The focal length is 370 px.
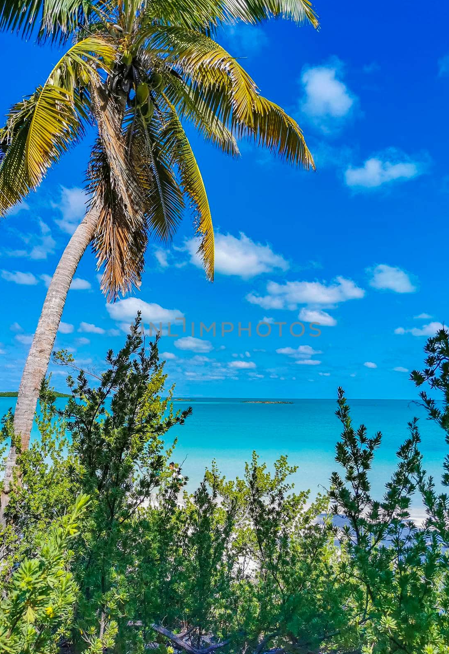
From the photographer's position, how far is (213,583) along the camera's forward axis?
3.13 metres

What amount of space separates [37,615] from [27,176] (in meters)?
4.86

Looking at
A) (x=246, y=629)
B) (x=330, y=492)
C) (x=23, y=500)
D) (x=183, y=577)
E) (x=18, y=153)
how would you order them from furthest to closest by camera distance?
(x=18, y=153) > (x=23, y=500) > (x=183, y=577) > (x=246, y=629) > (x=330, y=492)

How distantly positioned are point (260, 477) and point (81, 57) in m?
6.06

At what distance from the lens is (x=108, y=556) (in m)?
2.04

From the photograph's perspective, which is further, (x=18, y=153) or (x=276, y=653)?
(x=18, y=153)

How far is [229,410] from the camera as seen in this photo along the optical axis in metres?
77.1

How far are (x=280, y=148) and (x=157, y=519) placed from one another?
19.1 feet

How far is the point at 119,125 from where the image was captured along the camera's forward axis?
17.5 ft

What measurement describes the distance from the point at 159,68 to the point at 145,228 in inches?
96.6

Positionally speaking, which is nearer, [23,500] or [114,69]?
[23,500]

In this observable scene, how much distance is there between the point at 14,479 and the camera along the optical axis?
4.05 m

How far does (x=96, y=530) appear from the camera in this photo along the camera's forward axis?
7.50 feet

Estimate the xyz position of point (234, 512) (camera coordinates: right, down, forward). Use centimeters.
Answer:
(12, 224, 445)

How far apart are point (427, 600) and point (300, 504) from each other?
3046 millimetres

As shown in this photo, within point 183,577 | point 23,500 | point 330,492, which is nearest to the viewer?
point 330,492

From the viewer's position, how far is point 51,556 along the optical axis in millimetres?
979

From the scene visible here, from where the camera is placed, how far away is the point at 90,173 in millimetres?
6012

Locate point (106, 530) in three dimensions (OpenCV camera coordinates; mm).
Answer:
(-727, 1257, 2270)

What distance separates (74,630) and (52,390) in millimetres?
2195

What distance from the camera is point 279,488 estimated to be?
14.7ft

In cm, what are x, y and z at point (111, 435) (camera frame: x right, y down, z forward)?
(-85, 82, 278)

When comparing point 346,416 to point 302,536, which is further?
point 302,536
